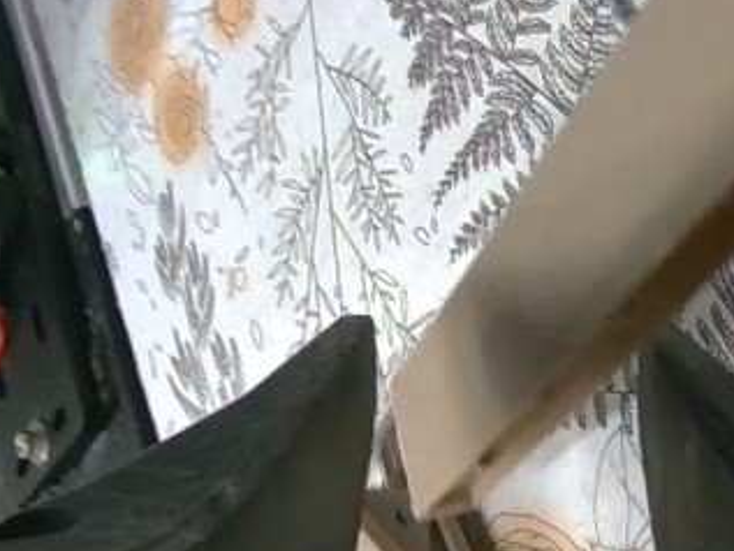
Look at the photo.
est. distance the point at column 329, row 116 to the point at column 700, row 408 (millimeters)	159
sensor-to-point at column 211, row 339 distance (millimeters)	287
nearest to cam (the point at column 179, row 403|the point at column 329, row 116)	point at column 329, row 116
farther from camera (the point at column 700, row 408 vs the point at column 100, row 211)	point at column 100, row 211
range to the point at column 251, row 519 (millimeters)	83
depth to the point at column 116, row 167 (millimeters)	331
